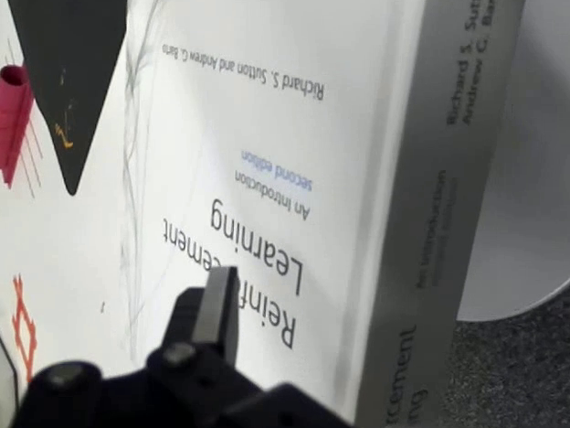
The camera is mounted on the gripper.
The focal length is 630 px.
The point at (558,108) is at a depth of 887 mm.
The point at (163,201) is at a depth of 271 mm.
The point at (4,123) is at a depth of 631 mm.
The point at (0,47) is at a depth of 691 mm.
